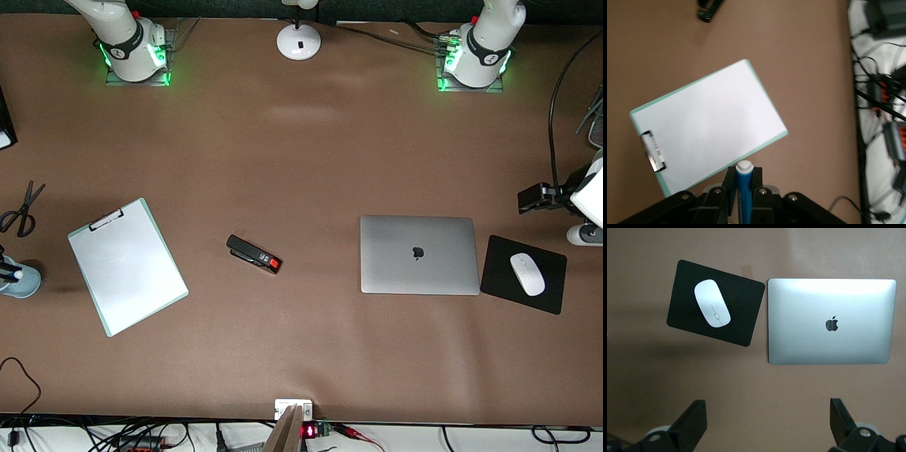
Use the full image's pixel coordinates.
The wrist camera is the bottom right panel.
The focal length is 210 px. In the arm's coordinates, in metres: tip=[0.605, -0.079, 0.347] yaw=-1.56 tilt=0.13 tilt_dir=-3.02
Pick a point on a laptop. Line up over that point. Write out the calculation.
Laptop: at (830, 321)
Spot straight below the gripper: (775, 319)
Error right in the picture ≈ 0.130 m
Error up in the picture ≈ -0.008 m
Picture right, in the arm's axes = (cos(yaw), sin(yaw)) = (cos(-1.56), sin(-1.56)) = (0.011, -1.000)
Picture up, in the arm's axes = (-sin(yaw), cos(yaw)) = (1.000, 0.011)
Move = error right × picture right + error up × picture up = 0.130 × (0.011, -1.000) + (-0.008) × (1.000, 0.011) = (-0.007, -0.130) m
Target = tip + move = (0.605, -0.079) + (-0.007, -0.130) = (0.598, -0.209) m
Length of the move = √((-0.007)² + (-0.130)²) = 0.130 m
Already lined up (within 0.02 m)? 0.130 ≥ 0.02, so no
